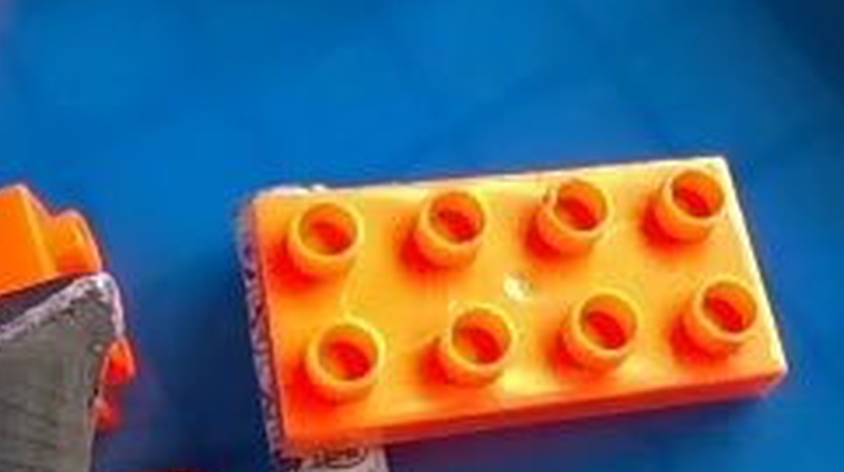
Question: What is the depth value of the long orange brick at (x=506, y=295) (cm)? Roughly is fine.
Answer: 17 centimeters

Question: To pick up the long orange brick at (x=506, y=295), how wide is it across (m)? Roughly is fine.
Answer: 0.03 meters

